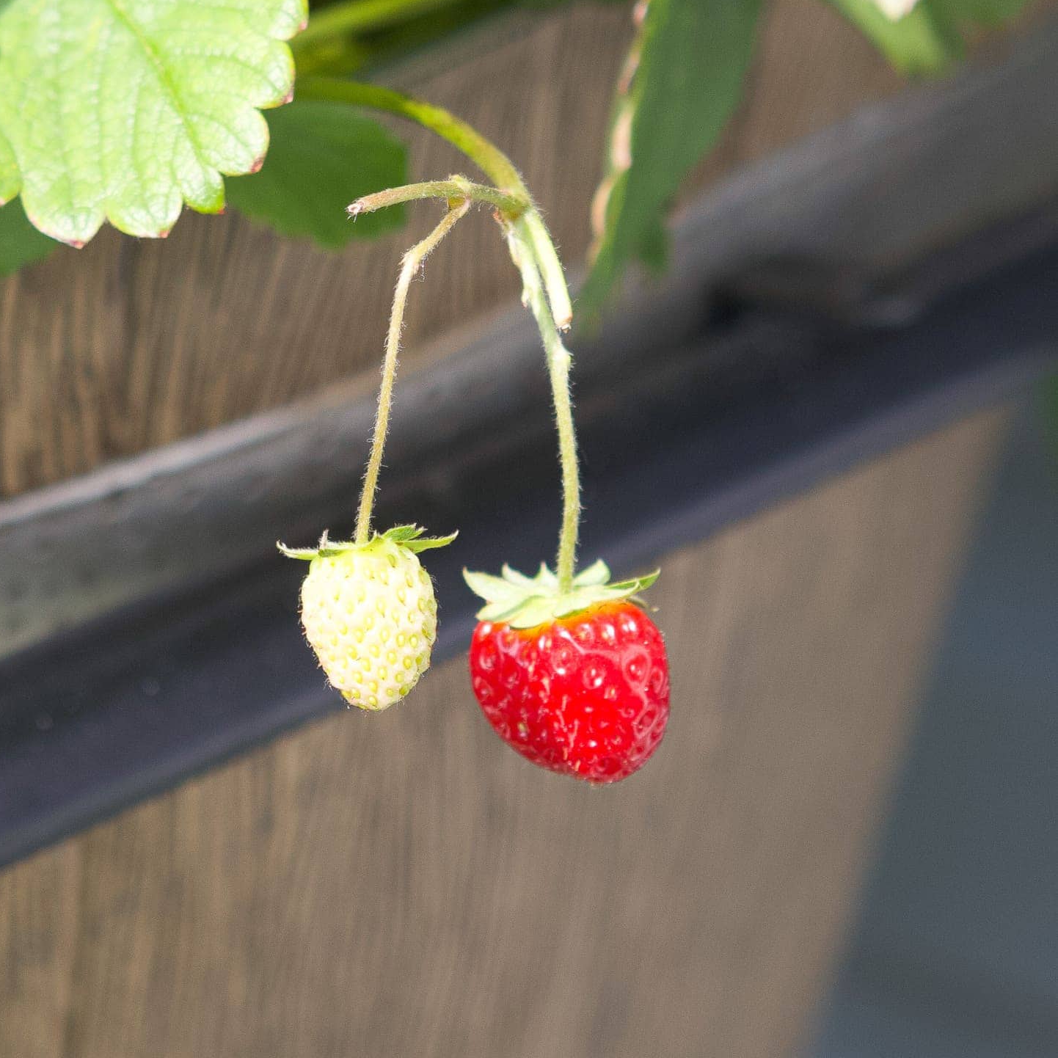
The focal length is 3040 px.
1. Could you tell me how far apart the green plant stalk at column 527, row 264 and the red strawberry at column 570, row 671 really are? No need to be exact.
49 millimeters
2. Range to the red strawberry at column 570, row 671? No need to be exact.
348 millimeters
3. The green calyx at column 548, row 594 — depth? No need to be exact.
360 millimeters
